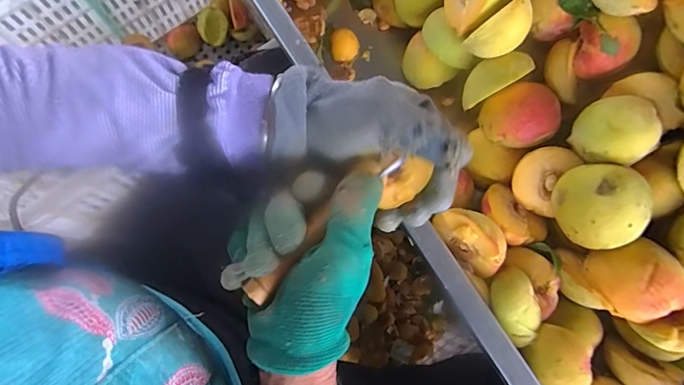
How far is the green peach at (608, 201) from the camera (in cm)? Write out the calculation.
Edges: (551, 206), (653, 206)
Real size ≈ 8.4 cm
Size in the image = 653 − 551 = 102 px
Focal length ≈ 420 px
Distance from the camera = focal length × real size ÷ size in the image = 420 × 8.4 ÷ 102 = 34.6 cm
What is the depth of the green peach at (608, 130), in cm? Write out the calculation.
Edges: (570, 131), (663, 131)
Real size ≈ 7.7 cm
Size in the image = 663 − 570 = 93 px
Distance from the camera = focal length × real size ÷ size in the image = 420 × 7.7 ÷ 93 = 34.8 cm
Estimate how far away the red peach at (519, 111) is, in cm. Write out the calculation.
Edges: (478, 116), (561, 116)
Real size ≈ 7.9 cm
Size in the image = 561 − 478 = 83 px
Distance from the camera = focal length × real size ÷ size in the image = 420 × 7.9 ÷ 83 = 40.0 cm
